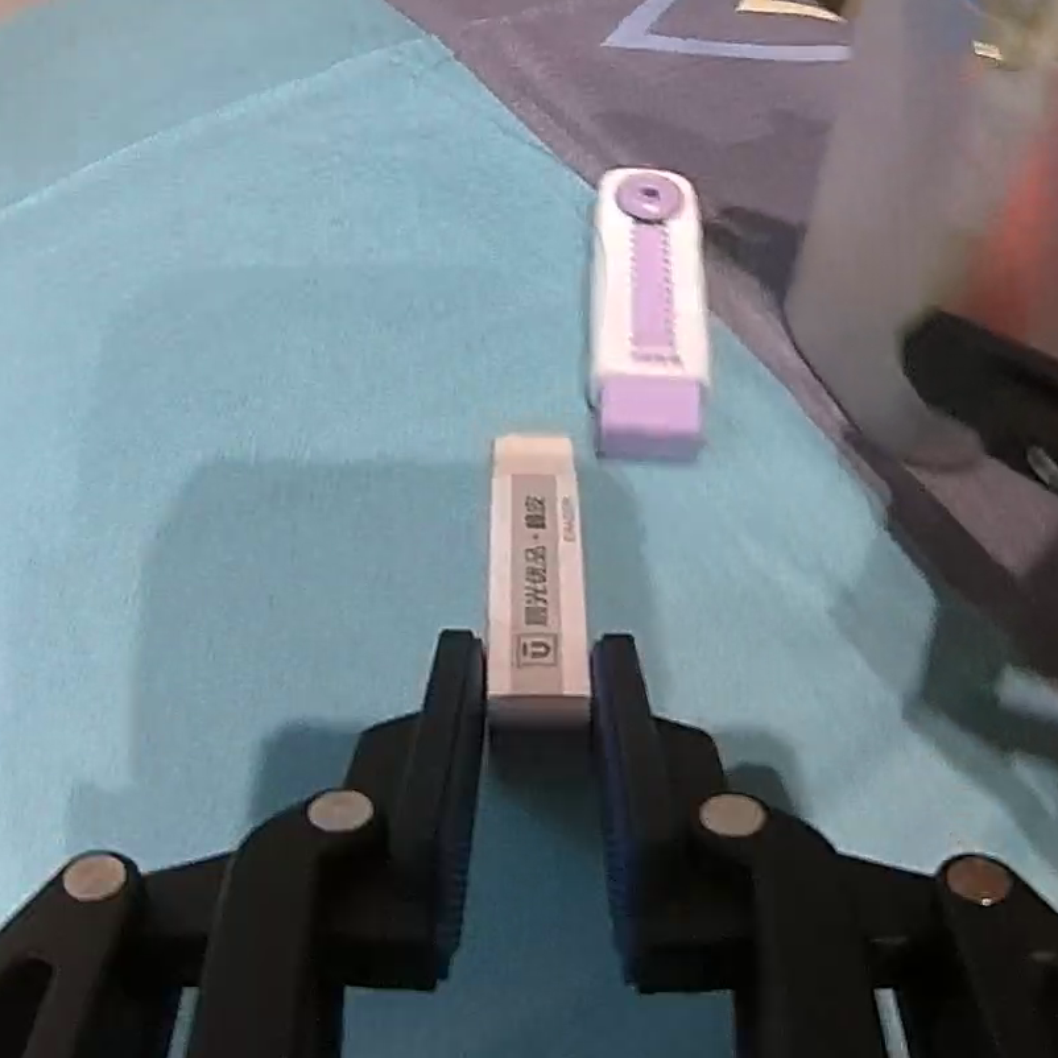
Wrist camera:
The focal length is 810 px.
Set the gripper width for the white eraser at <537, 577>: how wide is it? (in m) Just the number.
0.016
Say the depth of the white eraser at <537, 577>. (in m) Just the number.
0.130
